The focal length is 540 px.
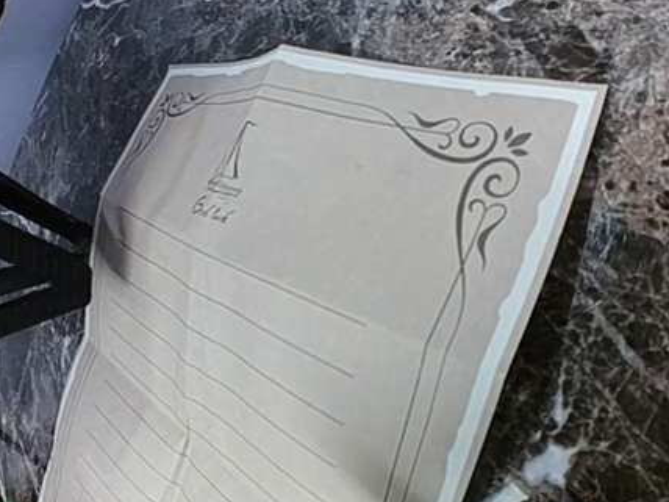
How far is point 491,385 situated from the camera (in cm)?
9.9

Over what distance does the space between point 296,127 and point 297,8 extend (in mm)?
50

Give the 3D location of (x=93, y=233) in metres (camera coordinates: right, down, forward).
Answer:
(-0.108, -0.008, 0.223)

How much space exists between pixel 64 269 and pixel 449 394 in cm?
13.4

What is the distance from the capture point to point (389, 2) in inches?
5.61

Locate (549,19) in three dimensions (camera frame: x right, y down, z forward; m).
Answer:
(0.049, -0.054, 0.109)

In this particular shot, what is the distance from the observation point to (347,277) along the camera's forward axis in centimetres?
12.7

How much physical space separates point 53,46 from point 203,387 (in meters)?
0.36

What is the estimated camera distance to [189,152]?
18.5 centimetres

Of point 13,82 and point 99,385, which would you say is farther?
point 13,82

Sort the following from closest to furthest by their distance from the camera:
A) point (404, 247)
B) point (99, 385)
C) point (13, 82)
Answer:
1. point (404, 247)
2. point (99, 385)
3. point (13, 82)

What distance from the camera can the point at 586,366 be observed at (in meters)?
0.09

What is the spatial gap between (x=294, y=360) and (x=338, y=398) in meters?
0.02

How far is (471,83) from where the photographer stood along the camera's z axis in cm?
12.0

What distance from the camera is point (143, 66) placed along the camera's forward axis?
0.790ft

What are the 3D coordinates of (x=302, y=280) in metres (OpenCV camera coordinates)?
(-0.008, 0.007, 0.134)

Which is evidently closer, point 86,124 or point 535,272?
point 535,272

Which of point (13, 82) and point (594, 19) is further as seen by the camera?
point (13, 82)

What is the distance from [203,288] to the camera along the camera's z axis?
0.16 m

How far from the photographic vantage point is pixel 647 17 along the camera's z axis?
3.68 inches

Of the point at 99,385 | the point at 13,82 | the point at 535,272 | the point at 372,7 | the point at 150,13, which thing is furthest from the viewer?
the point at 13,82

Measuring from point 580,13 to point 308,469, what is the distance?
127 mm

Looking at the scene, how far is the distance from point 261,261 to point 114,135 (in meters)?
0.15
